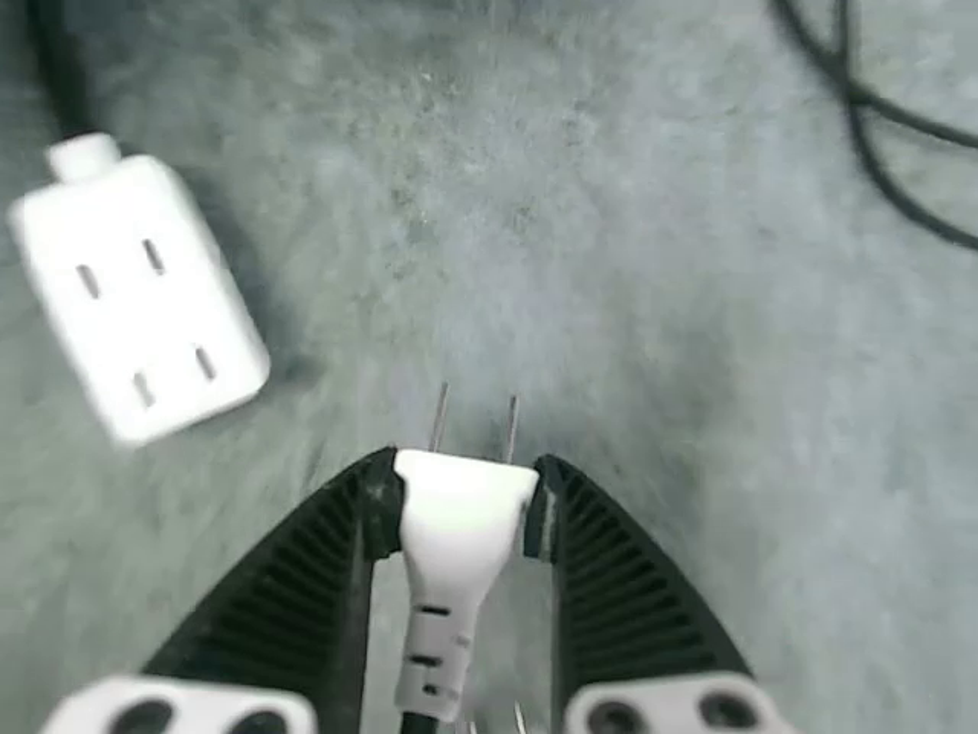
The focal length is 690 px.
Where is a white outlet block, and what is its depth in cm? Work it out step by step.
Location: (138, 298)
Opposite edges: (63, 143), (201, 420)
Size in pixels = sqrt((201 - 63)^2 + (420 - 143)^2) = 309 px
Actual size: about 6.0 cm
Distance = focal length * actual size / size in pixels = 690 * 6.0 / 309 = 13.4 cm
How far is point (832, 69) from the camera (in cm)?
18.8
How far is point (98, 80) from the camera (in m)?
0.14
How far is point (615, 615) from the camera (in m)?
0.09
